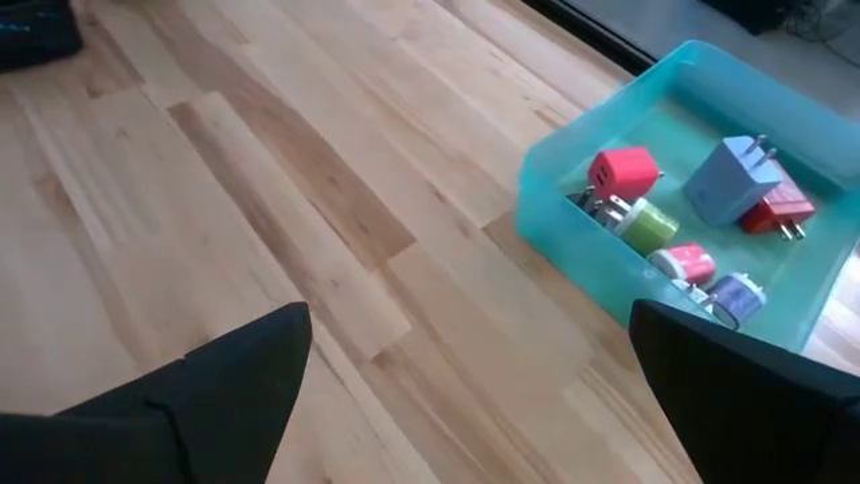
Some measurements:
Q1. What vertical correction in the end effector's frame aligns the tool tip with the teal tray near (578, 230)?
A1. 3.4 centimetres down.

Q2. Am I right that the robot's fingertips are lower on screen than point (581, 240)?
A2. Yes.

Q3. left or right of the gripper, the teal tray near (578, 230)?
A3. Right.

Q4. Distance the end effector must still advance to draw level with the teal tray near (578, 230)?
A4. 16.2 centimetres.

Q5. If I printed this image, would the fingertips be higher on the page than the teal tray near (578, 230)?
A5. No.

